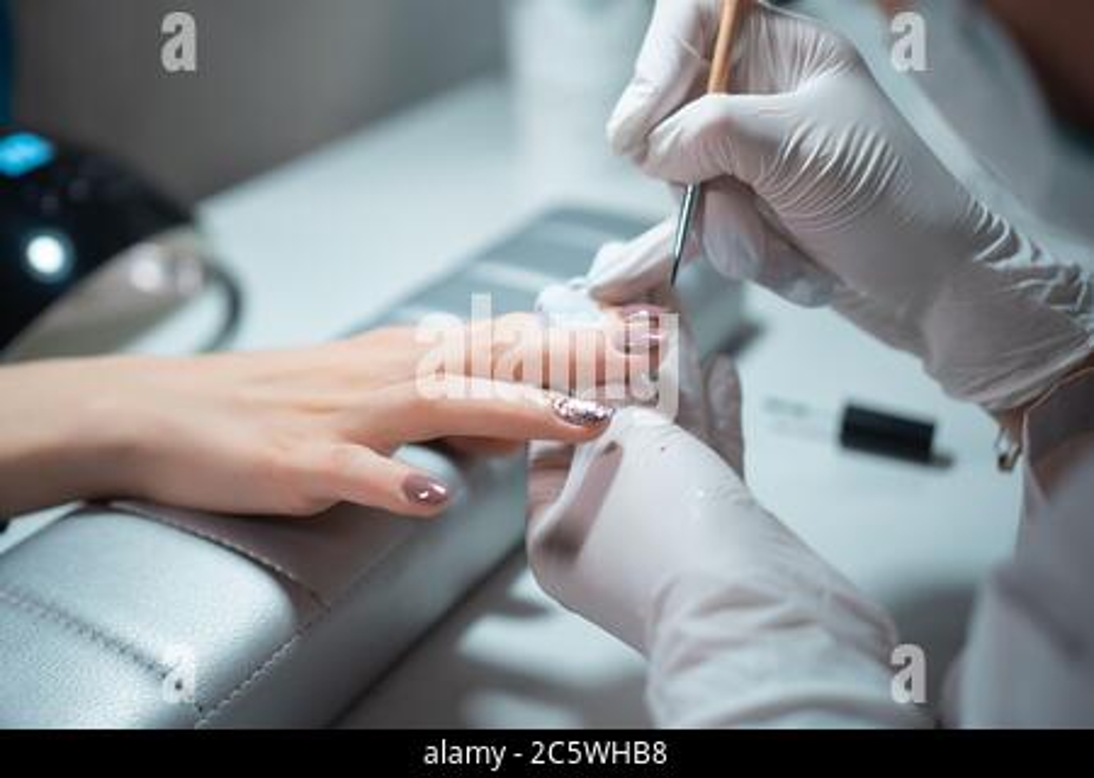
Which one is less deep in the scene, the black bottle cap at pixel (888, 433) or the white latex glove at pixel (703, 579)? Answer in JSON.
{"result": "white latex glove"}
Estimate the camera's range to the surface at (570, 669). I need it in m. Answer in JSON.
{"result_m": 0.630}
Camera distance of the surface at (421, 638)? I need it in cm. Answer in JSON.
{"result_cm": 65.2}
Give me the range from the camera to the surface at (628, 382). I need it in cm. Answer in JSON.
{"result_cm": 60.0}
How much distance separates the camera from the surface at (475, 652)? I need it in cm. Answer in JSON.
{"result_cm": 64.5}
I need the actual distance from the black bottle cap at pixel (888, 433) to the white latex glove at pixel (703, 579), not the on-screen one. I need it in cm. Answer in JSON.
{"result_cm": 26.0}
